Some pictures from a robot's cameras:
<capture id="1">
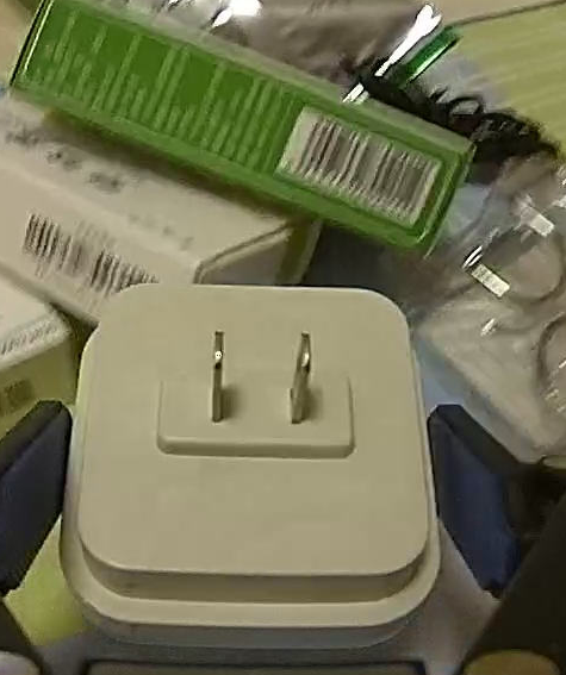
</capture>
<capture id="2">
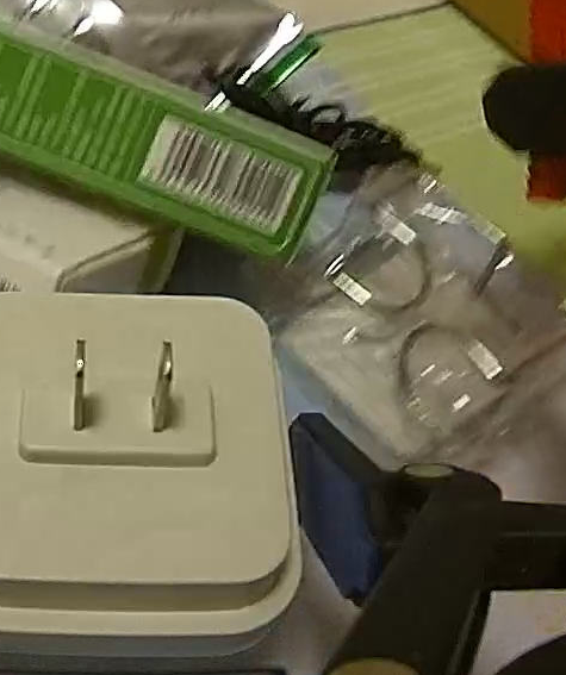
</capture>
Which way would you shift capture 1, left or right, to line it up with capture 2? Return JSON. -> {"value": "left"}
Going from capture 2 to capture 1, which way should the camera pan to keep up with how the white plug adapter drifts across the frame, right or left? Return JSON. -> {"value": "right"}
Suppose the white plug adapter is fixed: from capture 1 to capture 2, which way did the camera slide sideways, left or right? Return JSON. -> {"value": "right"}
